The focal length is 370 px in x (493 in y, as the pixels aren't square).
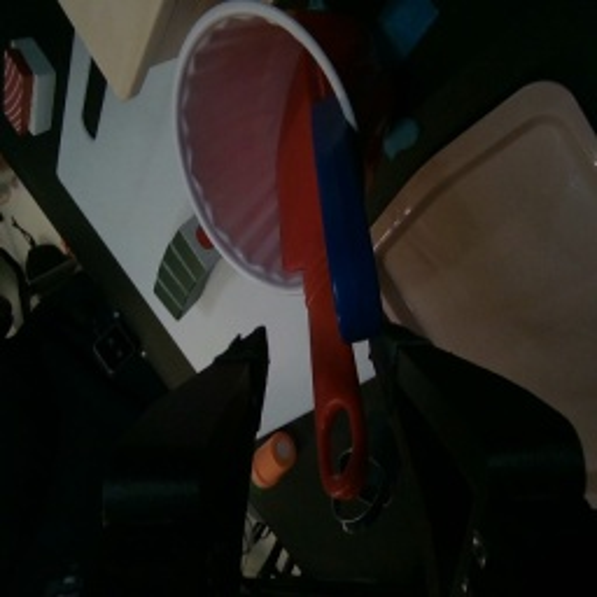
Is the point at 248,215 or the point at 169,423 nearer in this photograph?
the point at 169,423

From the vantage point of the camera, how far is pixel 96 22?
0.577 ft

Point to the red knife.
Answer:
[325,281]

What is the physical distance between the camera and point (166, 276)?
13.94 inches

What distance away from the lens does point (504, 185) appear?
21.9 cm

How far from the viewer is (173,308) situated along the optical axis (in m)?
0.371

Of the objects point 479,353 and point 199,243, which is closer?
point 479,353

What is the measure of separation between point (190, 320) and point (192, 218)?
13.4 centimetres

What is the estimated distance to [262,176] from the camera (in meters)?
0.225

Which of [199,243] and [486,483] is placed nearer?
[486,483]

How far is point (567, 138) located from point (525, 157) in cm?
2.0

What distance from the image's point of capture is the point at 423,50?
0.214m

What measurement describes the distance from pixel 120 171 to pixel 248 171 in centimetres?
22.1

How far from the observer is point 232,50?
0.176 m

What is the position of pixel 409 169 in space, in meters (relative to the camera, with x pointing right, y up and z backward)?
(0.073, 0.066, -0.246)

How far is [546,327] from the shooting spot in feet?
0.789

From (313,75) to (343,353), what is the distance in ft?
0.421

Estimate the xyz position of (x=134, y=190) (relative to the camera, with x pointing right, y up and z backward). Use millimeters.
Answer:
(-172, 84, -373)
